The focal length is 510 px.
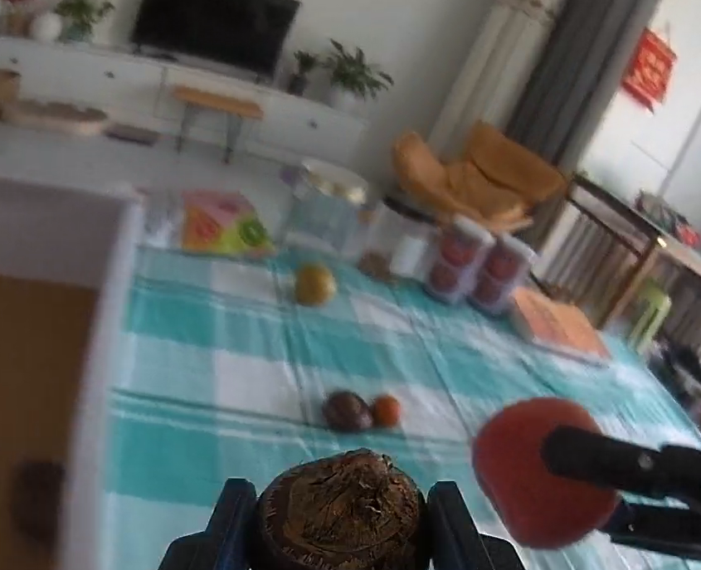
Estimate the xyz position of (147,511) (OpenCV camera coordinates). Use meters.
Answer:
(-0.129, 0.140, 0.282)

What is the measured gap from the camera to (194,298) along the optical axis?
0.51 metres

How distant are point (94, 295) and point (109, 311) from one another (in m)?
0.18

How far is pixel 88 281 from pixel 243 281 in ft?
0.61

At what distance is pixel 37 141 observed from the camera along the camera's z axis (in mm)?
2001

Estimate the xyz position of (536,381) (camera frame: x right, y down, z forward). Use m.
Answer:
(0.255, 0.126, 0.660)

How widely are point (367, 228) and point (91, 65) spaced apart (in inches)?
95.68

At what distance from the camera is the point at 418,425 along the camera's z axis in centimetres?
47.4

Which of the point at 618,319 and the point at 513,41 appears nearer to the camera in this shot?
the point at 618,319

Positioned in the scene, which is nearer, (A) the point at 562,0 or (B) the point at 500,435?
(B) the point at 500,435

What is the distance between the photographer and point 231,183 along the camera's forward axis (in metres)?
2.33

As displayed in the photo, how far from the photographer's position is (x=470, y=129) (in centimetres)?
284.9

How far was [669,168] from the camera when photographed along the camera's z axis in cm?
269.0

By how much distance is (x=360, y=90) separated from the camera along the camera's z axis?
2.86 metres

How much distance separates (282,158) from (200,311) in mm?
2526

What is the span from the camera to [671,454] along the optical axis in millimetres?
152

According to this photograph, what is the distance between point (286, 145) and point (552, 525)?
2.86m

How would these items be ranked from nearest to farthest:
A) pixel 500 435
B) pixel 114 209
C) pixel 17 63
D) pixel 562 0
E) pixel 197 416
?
pixel 500 435
pixel 197 416
pixel 114 209
pixel 17 63
pixel 562 0

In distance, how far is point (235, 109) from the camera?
96.99 inches

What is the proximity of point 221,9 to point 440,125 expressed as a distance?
4.739ft

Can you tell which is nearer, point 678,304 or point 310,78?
point 310,78

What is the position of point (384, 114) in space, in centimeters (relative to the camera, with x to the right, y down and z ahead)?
(21.0, -105.9, 304.0)

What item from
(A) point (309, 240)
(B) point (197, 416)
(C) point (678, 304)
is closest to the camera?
(B) point (197, 416)
